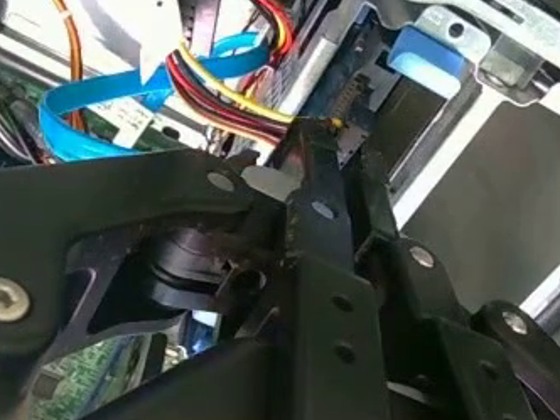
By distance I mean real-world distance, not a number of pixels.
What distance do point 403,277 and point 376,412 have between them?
46mm

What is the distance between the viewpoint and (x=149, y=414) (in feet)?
0.228

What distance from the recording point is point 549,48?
0.443ft

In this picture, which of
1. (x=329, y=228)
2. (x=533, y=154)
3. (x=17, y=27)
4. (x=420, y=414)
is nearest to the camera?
(x=420, y=414)

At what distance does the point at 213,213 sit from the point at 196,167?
0.011m

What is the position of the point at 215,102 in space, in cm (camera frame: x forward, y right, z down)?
(16.9, -1.6, -2.7)

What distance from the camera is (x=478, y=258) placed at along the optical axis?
241mm

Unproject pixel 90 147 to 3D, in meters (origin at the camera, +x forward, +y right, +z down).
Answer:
(0.170, -0.048, -0.016)

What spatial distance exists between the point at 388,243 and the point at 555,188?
105 mm

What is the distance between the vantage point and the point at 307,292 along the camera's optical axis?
0.088 metres

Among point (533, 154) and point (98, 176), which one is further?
point (533, 154)

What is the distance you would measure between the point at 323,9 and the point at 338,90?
4.2 centimetres

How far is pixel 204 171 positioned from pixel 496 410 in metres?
0.058

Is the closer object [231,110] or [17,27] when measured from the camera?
[231,110]

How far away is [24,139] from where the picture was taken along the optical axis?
10.12 inches

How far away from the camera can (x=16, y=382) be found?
6.8 cm

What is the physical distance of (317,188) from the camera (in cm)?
12.6

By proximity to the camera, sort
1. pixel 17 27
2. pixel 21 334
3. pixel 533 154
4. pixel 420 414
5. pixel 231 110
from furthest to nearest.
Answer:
pixel 17 27, pixel 533 154, pixel 231 110, pixel 420 414, pixel 21 334

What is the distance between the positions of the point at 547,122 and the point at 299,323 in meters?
0.184

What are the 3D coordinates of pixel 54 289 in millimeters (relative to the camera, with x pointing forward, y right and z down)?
(75, -25, 9)

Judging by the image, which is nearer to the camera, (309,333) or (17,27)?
(309,333)

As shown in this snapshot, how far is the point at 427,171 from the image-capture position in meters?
0.168

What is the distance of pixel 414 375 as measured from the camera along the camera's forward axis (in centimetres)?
10.2
